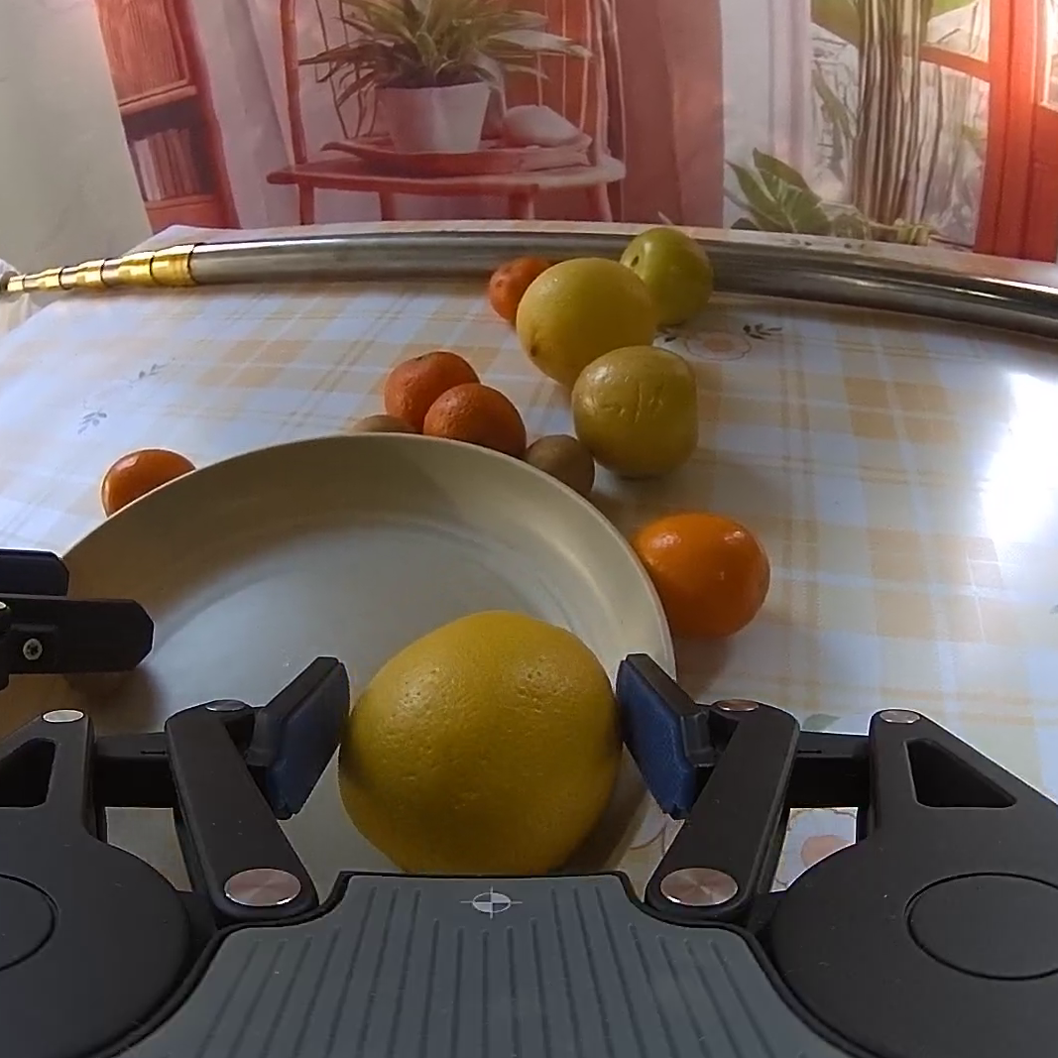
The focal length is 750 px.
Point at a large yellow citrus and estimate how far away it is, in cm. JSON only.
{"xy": [480, 750], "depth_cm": 10.9}
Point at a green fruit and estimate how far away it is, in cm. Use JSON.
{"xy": [673, 267], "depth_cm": 33.0}
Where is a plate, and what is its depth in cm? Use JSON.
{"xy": [277, 557], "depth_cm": 24.4}
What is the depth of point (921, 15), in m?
0.503
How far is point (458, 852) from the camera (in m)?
0.107
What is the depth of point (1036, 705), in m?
0.162
